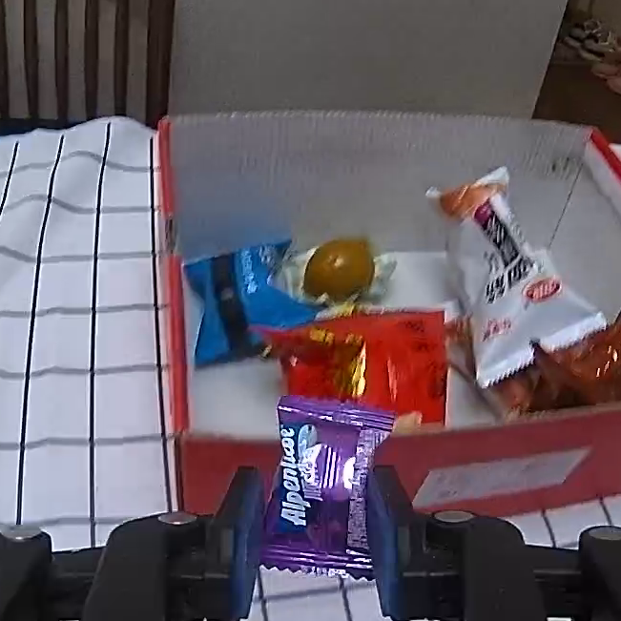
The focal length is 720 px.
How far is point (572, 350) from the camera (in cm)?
33.0
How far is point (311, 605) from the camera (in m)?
0.31
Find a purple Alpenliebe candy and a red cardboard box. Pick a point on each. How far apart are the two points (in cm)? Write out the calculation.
Purple Alpenliebe candy: pixel (313, 527), depth: about 14.5 cm
Red cardboard box: pixel (244, 178), depth: about 40.9 cm
Gap in the image plane: about 13.0 cm
Depth gap = 40.9 - 14.5 = 26.4 cm
Straight-line distance = sqrt(gap in the image plane^2 + depth gap^2) = sqrt(13.0^2 + 26.4^2) = 29.4 cm
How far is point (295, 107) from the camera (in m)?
1.28
